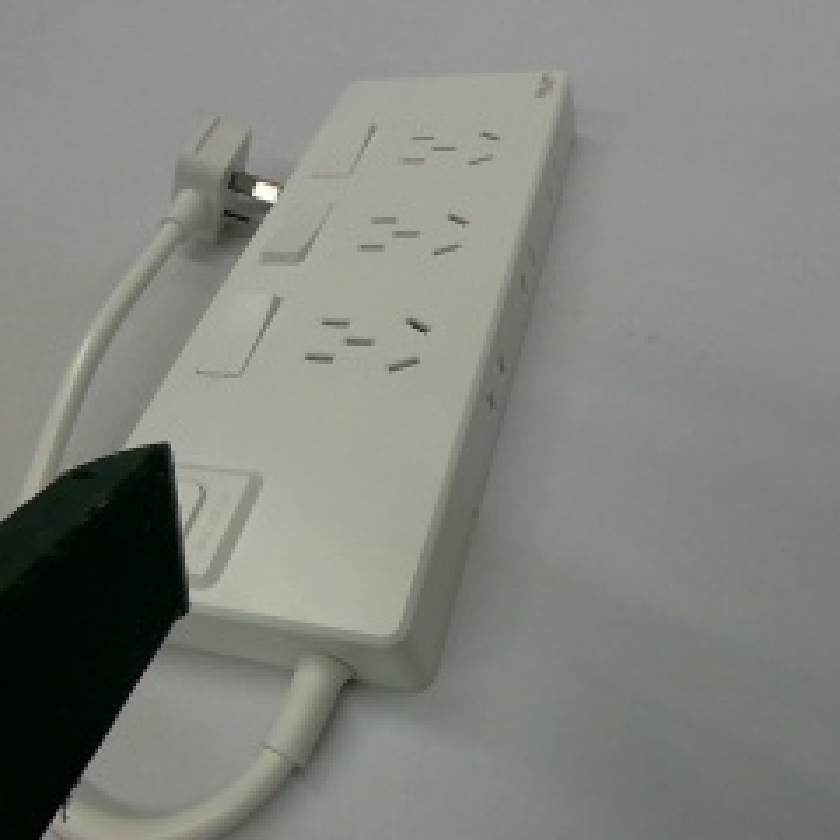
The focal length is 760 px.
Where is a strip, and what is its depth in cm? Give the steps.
Location: (383, 330)
Opposite edges: (203, 317), (508, 395)
Size in pixels = √((508 − 203)² + (395 − 317)²) = 315 px
True size ≈ 8.9 cm
Distance from the camera = focal length × true size ÷ size in pixels = 760 × 8.9 ÷ 315 = 21.5 cm
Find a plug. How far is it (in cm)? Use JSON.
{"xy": [215, 173], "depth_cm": 25.3}
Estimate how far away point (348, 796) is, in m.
0.151
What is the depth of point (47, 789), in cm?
6.6
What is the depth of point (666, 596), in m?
0.166
